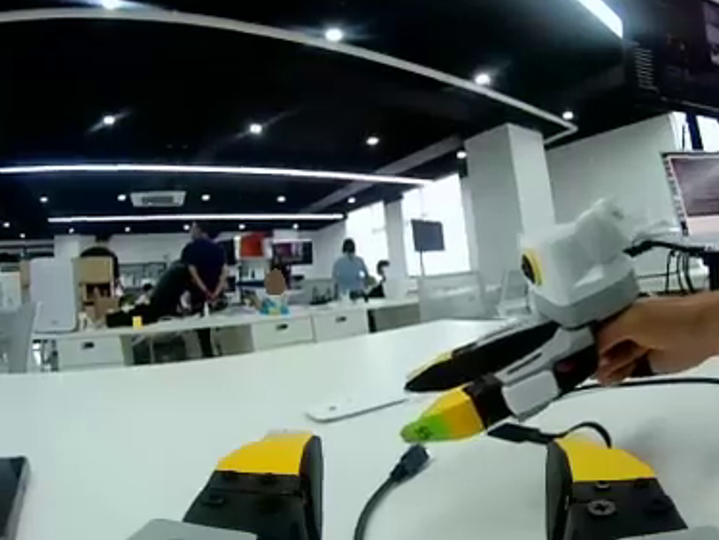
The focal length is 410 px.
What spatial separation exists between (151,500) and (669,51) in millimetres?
1123

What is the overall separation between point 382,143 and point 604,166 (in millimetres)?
3017

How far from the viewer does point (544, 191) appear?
4.321 metres

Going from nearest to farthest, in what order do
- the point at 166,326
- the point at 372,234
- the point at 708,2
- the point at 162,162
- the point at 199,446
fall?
the point at 199,446 < the point at 708,2 < the point at 166,326 < the point at 162,162 < the point at 372,234

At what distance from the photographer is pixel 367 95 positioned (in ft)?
13.295

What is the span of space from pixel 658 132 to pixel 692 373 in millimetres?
4992

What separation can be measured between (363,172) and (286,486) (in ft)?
19.721

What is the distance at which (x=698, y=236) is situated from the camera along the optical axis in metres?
0.674

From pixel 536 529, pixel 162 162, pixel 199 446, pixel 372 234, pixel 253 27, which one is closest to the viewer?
pixel 536 529

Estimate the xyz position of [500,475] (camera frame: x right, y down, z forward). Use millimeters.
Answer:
(100, 158, 268)

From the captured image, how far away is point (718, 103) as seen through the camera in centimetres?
62.3

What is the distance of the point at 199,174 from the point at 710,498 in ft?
20.177

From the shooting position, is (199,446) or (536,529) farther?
(199,446)

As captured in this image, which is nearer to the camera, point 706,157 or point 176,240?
point 706,157

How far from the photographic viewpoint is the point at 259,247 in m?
5.766

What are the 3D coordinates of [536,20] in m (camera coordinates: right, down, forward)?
(1.402, -2.084, 2.683)

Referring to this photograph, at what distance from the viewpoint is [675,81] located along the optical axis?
619 millimetres

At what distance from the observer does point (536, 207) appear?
421.9 cm

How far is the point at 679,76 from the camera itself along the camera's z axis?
2.013ft

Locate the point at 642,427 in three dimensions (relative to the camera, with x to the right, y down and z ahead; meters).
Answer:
(0.241, 0.145, 0.275)

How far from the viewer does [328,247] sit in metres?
6.088

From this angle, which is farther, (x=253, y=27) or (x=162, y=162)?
(x=162, y=162)

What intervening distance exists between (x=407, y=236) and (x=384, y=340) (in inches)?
186.68
